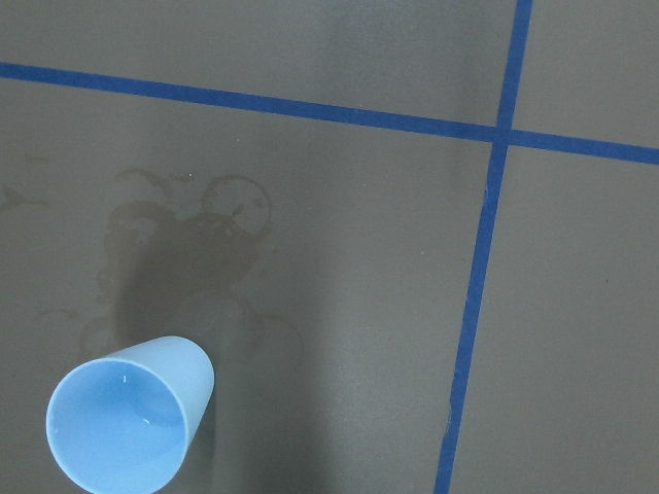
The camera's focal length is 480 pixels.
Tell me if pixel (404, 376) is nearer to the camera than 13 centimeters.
nope

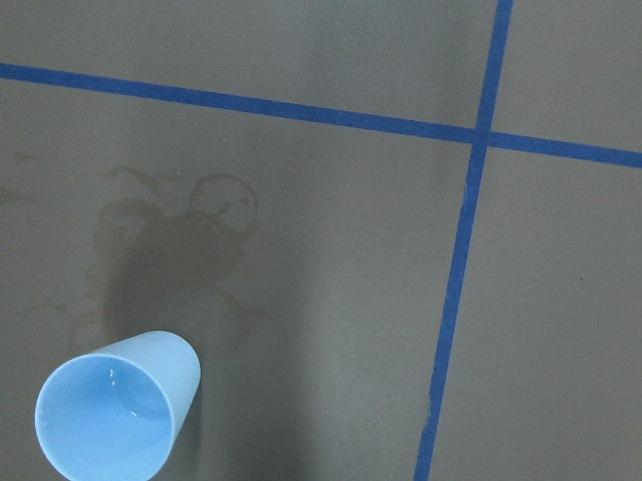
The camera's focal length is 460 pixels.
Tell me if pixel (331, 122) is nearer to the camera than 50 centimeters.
yep

